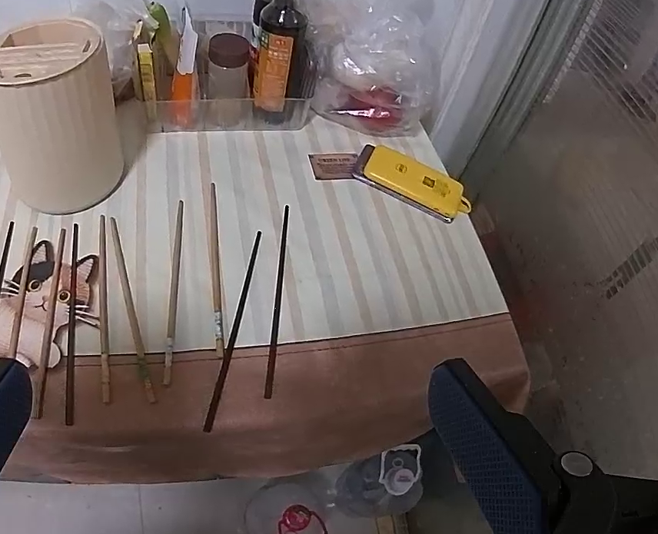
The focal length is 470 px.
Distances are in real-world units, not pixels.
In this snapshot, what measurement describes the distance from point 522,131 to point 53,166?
625 millimetres

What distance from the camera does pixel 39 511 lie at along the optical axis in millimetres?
848

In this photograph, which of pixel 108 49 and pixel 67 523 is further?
pixel 67 523

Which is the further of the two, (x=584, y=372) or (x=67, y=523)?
(x=67, y=523)

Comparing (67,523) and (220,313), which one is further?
(67,523)

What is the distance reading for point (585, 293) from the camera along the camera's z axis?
0.571 m

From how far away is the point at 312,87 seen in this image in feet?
1.942

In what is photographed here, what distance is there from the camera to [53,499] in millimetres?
873

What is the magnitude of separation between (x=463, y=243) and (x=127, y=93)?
478 mm

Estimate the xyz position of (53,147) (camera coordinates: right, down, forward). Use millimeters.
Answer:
(-265, -115, 391)

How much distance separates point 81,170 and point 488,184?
0.608 m

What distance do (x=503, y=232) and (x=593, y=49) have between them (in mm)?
327

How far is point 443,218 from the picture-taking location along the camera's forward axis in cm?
59.6

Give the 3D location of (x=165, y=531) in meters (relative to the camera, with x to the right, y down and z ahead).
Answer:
(-0.339, 0.618, 0.914)

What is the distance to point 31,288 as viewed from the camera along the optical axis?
417mm

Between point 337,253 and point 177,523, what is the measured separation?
0.800 metres

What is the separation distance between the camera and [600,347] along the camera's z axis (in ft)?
1.785

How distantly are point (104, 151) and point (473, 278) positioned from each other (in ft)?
1.476

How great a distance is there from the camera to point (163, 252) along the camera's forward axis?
482 mm

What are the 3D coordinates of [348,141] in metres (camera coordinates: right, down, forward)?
(0.030, -0.172, 0.639)

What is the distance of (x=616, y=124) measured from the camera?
483 millimetres
